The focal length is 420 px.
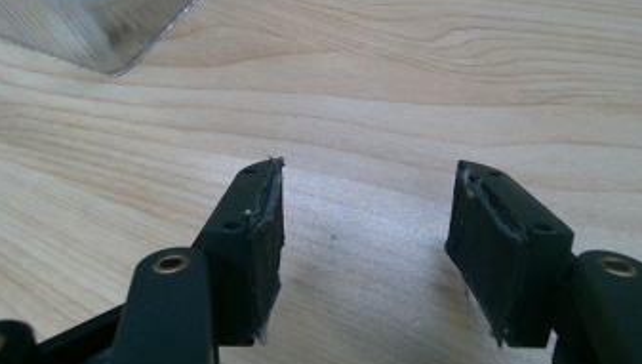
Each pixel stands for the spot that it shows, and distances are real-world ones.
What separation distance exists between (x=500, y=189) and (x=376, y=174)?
51mm

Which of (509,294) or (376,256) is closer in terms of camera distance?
(509,294)

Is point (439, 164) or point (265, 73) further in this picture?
point (265, 73)

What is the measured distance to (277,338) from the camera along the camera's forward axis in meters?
0.11

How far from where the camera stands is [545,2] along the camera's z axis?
0.526 ft

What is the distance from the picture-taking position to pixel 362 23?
0.544 feet

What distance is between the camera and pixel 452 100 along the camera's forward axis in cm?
14.1

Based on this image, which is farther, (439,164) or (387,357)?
(439,164)

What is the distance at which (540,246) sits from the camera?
68mm

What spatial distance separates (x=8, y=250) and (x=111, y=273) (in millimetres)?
38

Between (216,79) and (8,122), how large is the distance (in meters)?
0.08

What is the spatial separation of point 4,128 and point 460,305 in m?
0.17

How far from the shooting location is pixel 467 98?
14.1 cm

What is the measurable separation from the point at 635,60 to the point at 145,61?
0.18 meters

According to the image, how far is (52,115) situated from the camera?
6.34 inches

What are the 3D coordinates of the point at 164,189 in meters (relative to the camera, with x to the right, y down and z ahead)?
(-0.051, 0.002, 0.137)

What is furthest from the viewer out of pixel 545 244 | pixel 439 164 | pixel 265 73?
pixel 265 73

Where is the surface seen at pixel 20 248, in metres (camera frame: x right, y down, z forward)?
(-0.095, 0.021, 0.133)

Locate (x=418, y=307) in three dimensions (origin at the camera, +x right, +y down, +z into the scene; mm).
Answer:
(26, 33, 108)

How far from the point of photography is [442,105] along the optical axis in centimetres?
14.0

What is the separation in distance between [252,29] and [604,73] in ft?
0.44

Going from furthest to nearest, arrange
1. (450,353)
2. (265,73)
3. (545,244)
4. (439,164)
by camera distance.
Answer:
1. (265,73)
2. (439,164)
3. (450,353)
4. (545,244)

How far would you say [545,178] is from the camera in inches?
4.81
